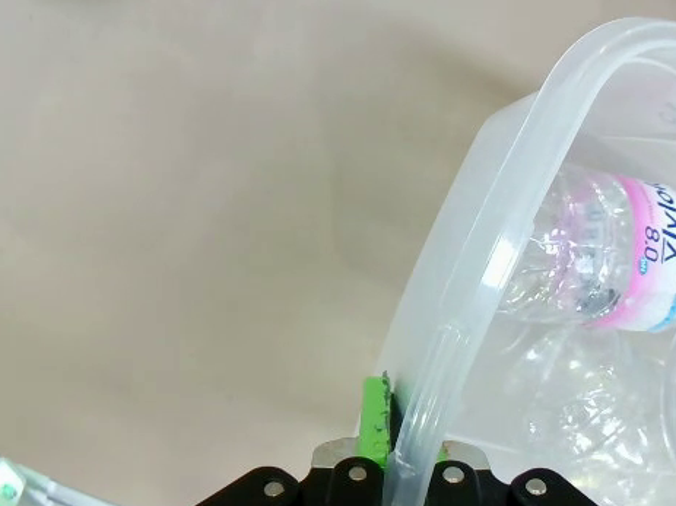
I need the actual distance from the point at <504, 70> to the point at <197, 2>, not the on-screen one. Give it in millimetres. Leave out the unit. 165
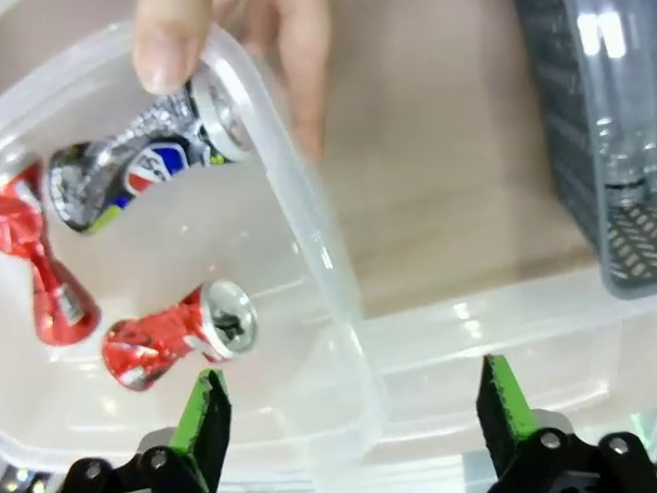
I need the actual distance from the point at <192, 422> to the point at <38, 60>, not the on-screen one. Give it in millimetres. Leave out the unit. 390
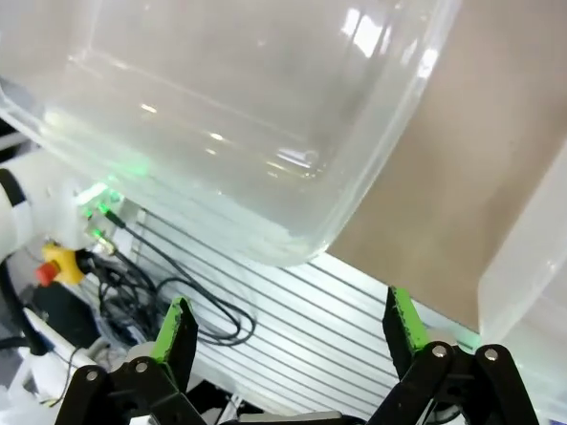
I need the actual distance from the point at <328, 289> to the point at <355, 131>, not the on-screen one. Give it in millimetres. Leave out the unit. 293
